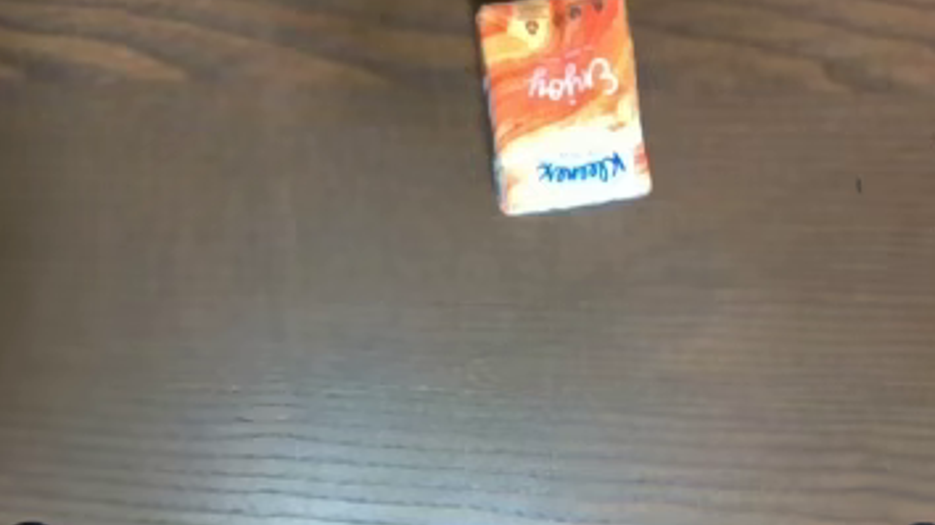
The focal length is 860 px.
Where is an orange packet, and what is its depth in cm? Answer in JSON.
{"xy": [555, 35], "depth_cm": 29.5}
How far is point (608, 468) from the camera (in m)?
0.329
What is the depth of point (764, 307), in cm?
33.1
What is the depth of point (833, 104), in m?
0.330
